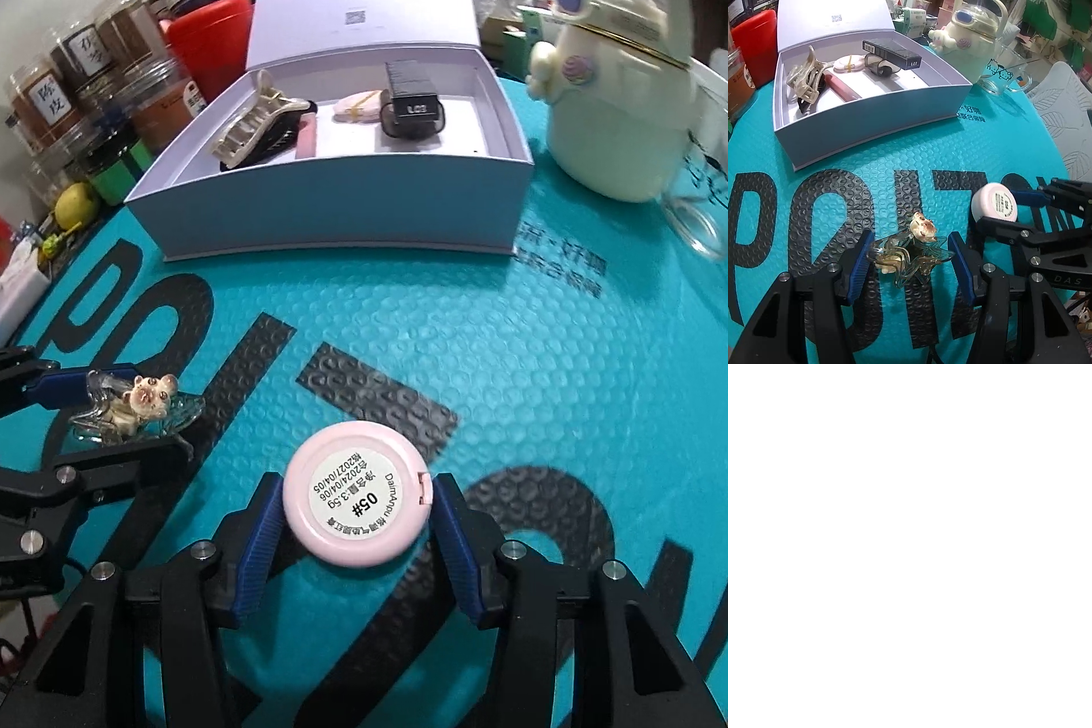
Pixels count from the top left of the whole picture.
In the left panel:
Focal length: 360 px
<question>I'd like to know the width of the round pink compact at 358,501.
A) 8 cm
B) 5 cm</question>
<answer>B) 5 cm</answer>
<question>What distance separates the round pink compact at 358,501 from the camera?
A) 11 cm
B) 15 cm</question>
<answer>A) 11 cm</answer>
